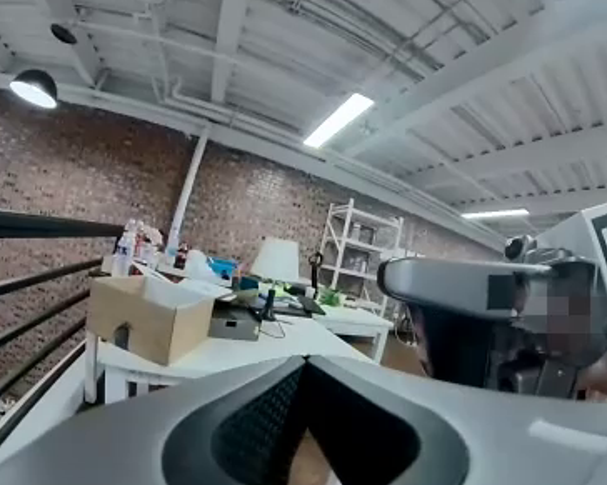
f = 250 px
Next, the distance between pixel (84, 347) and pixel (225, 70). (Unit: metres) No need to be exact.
Approx. 2.7 m.

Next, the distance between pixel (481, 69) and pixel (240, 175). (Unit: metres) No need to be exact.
Approx. 3.0 m.

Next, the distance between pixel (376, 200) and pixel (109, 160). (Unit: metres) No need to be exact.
Approx. 4.2 m.

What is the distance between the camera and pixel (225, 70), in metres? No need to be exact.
Approx. 2.2 m.

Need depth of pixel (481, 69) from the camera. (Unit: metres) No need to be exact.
Approx. 1.4 m.

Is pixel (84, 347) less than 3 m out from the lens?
Yes.

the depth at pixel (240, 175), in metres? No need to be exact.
Approx. 3.4 m.

